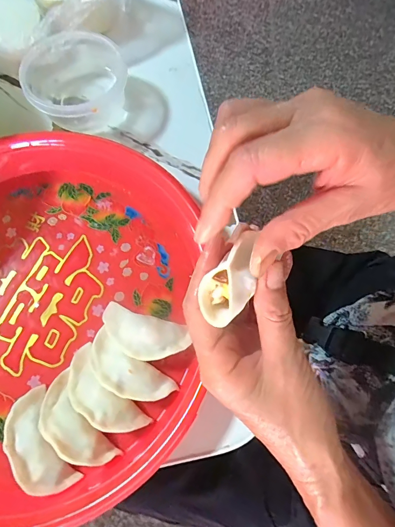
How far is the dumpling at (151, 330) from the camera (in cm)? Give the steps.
Edges: (102, 315), (190, 345)
Physical size ≈ 7.7 cm
Size in pixels = √((190 − 102)² + (345 − 315)²) = 93 px
Focal length ≈ 340 px
Distance from the camera = focal length × physical size / size in pixels = 340 × 7.7 / 93 = 28.2 cm
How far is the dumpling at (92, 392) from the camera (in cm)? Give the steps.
Edges: (77, 350), (141, 428)
Physical size ≈ 7.9 cm
Size in pixels = √((141 − 77)² + (428 − 350)²) = 101 px
Distance from the camera = focal length × physical size / size in pixels = 340 × 7.9 / 101 = 26.6 cm
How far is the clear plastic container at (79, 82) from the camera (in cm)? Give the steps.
Edges: (19, 80), (127, 80)
Physical size ≈ 11.1 cm
Size in pixels = 127 − 19 = 108 px
Distance from the camera = focal length × physical size / size in pixels = 340 × 11.1 / 108 = 34.9 cm
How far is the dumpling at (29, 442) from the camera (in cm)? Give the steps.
Edges: (18, 398), (58, 493)
Physical size ≈ 7.7 cm
Size in pixels = √((58 − 18)² + (493 − 398)²) = 103 px
Distance from the camera = focal length × physical size / size in pixels = 340 × 7.7 / 103 = 25.4 cm
